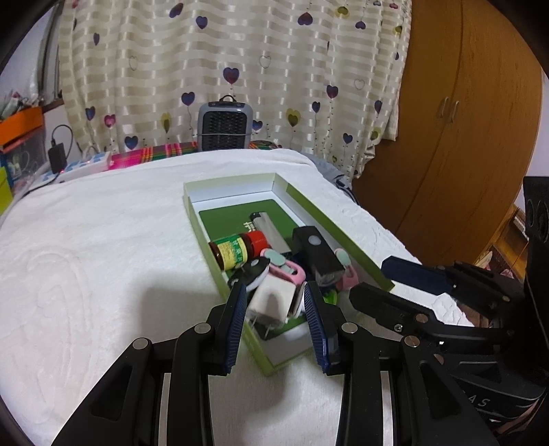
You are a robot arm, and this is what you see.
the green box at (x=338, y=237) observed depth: 24.2 centimetres
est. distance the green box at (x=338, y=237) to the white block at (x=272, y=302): 11.9 centimetres
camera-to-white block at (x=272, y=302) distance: 16.8 centimetres
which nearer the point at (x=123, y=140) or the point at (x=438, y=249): The point at (x=123, y=140)
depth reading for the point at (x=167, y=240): 22.7 centimetres
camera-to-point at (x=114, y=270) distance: 17.9 centimetres
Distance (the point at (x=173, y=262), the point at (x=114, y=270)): 7.2 centimetres
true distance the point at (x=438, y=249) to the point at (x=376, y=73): 80.5 centimetres
